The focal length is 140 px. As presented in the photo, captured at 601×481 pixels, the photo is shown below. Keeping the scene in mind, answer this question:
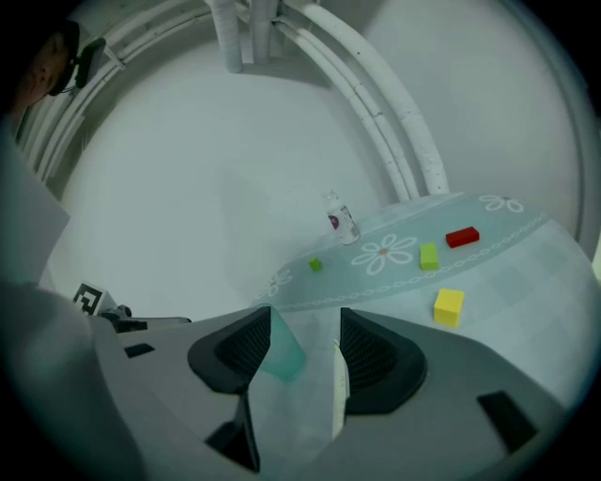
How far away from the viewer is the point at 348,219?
43.1 centimetres

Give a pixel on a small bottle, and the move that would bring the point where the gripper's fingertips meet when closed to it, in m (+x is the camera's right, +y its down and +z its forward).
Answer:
(339, 219), offset (0.124, -0.115, 0.323)

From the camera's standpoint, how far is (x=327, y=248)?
0.527m

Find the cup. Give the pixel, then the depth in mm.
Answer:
(277,355), 145 mm

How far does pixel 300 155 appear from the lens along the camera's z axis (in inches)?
29.43

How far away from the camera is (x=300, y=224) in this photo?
796 mm

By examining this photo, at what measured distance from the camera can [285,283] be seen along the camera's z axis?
453mm

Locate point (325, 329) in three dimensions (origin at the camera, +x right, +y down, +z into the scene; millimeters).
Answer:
(40, 150, 214)

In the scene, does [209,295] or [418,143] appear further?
[209,295]

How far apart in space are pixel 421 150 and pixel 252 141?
81.0cm

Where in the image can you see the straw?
(339,395)

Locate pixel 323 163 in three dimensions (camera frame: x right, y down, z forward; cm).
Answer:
(12.8, -44.5, 77.6)

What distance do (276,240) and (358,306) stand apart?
0.617m

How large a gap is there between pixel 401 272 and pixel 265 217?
680 mm

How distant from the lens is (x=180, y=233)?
0.677 m

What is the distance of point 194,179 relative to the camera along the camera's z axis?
0.656 meters

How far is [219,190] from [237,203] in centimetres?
12.7

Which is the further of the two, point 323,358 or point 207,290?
point 207,290

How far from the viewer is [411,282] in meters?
0.196

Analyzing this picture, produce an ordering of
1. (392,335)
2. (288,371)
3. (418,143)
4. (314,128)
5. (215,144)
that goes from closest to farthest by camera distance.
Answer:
(392,335) < (288,371) < (418,143) < (215,144) < (314,128)
